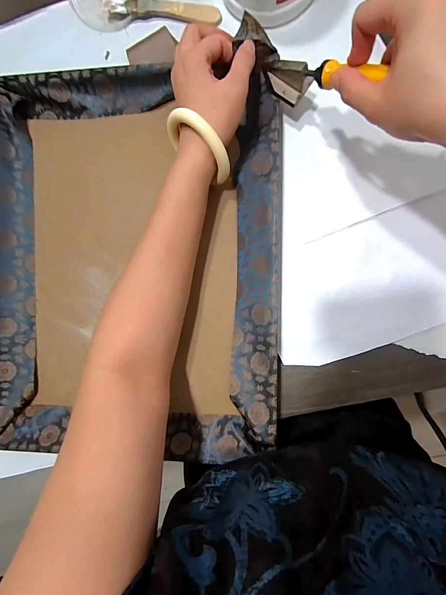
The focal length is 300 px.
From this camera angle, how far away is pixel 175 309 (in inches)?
11.80

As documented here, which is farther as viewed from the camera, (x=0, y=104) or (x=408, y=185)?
(x=0, y=104)

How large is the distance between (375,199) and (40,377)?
1.489ft

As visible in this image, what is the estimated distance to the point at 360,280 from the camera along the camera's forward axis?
32.7cm

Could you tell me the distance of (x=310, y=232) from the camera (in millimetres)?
343

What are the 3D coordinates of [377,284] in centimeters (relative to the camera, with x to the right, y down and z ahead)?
(17.3, -1.4, 32.2)

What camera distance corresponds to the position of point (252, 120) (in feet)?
1.110

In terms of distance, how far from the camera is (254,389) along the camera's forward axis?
32.3 cm

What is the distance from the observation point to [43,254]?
1.276 ft

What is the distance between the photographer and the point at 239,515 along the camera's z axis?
0.200m

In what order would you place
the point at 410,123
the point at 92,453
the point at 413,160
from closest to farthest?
the point at 410,123
the point at 92,453
the point at 413,160

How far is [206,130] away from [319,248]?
0.560 ft

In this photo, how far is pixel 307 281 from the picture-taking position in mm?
341

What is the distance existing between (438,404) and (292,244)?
3.327ft

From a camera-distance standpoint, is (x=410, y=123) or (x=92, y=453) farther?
(x=92, y=453)

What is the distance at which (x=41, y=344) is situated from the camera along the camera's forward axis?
385 mm

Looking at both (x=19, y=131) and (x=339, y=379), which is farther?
(x=19, y=131)

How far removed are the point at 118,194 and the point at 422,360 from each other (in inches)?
15.94

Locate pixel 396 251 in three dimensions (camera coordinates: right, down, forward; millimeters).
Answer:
(193, -51, 321)

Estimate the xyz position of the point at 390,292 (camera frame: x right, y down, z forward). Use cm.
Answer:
(18.6, -0.5, 31.8)

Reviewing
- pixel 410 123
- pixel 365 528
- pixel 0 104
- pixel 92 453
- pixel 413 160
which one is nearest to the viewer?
pixel 365 528

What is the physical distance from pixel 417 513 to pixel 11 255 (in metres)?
0.480

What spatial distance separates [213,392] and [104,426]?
0.139 metres
